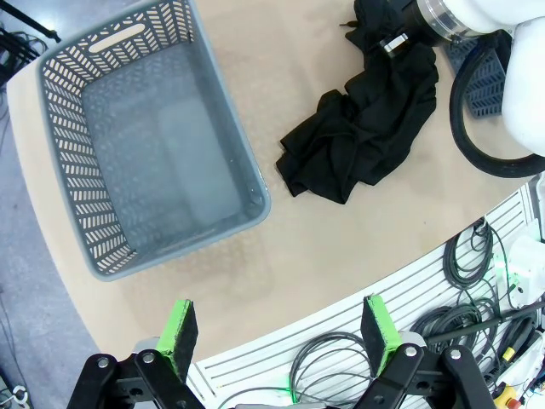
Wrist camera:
Prompt: Between the black garments at (362, 128) and the spot at pixel (433, 252), which is nearer the lens?
Response: the black garments at (362, 128)

Prompt: So is the spot at pixel (67, 164) further from the camera than 10 cm, would you say? True or false?
Response: true

Prompt: In this image, which is closer: the spot at pixel (23, 299) or the spot at pixel (412, 94)?
Response: the spot at pixel (412, 94)

Prompt: What's the depth to the spot at pixel (335, 199)?
Response: 45.1 cm

